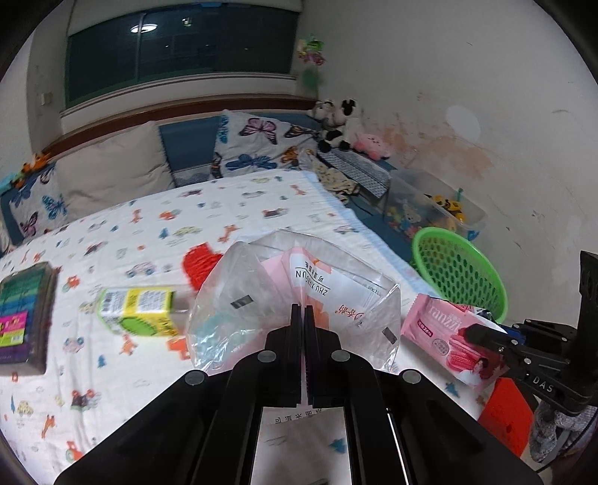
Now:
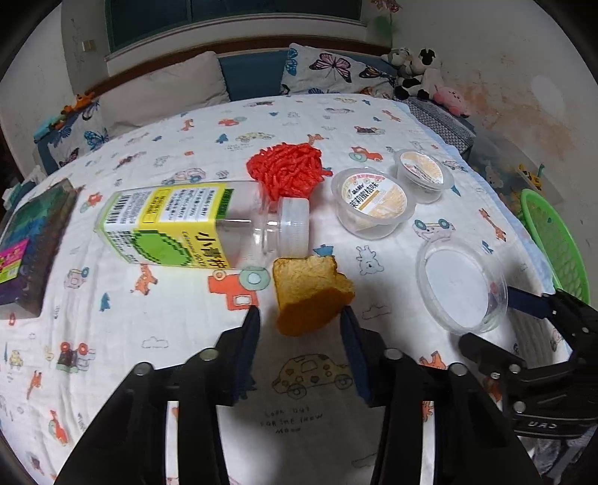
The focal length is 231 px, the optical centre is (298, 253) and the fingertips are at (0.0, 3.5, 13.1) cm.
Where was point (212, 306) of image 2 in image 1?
[172, 358]
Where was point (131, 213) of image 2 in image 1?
[117, 306]
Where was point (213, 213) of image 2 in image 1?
[166, 307]
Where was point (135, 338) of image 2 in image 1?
[128, 382]
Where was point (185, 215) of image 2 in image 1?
[151, 308]
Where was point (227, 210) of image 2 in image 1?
[173, 303]
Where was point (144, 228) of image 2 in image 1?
[127, 315]
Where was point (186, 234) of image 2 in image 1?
[152, 319]
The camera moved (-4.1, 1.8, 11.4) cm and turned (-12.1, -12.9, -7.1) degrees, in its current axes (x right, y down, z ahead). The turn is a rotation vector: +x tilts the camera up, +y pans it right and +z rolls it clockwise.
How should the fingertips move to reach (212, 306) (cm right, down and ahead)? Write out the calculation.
In image 1: (172, 358)
Lens distortion: too large to triangulate
Estimated depth ≈ 14.9 cm
Right of the camera ≈ -6.0 cm
Down from the camera ≈ 3.7 cm
Offset = (right, down, depth) - fingertips = (-6.0, 3.7, 14.9) - (0.0, 3.5, 13.1) = (-6.0, 0.2, 1.8) cm
Would closing now pinch that exact spot? no
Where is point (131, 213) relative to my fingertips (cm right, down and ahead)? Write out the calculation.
In image 1: (117, 306)
Lens distortion: too large to triangulate
Estimated depth ≈ 12.5 cm
Right of the camera ≈ -11.3 cm
Down from the camera ≈ -2.7 cm
Offset = (right, down, depth) - fingertips = (-11.3, -2.7, 12.5) - (0.0, 3.5, 13.1) = (-11.3, -6.2, -0.6) cm
Would closing now pinch that exact spot? no
